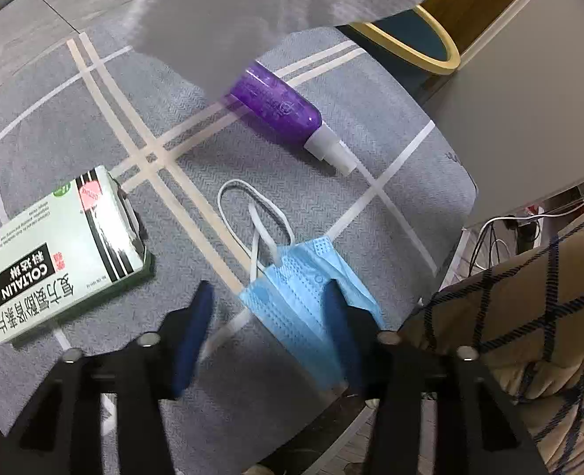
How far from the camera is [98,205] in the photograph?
0.12 meters

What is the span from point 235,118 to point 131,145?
80 millimetres

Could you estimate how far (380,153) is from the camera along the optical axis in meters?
0.21

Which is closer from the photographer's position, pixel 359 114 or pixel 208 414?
pixel 208 414

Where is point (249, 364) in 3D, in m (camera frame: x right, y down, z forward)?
(-0.024, 0.077, 0.151)

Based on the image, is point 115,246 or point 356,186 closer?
point 115,246

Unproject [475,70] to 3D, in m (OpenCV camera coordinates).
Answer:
(0.304, -0.256, 0.297)

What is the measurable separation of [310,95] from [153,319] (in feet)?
0.69

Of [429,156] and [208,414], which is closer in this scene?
[208,414]

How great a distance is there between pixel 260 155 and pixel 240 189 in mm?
31

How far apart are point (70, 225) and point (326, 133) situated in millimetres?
174

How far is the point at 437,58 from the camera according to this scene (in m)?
0.32

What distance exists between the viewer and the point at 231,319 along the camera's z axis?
154 millimetres

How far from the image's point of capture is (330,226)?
0.19m

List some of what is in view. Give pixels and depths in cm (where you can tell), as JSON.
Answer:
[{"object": "purple spray bottle", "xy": [279, 104], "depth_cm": 16.7}, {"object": "grey checked cloth", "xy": [63, 122], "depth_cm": 13.9}, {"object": "blue face mask", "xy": [296, 285]}, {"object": "bin", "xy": [415, 38], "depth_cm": 35.0}]

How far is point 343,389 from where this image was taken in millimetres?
164

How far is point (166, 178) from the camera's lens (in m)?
0.16

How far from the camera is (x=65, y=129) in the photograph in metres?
0.14
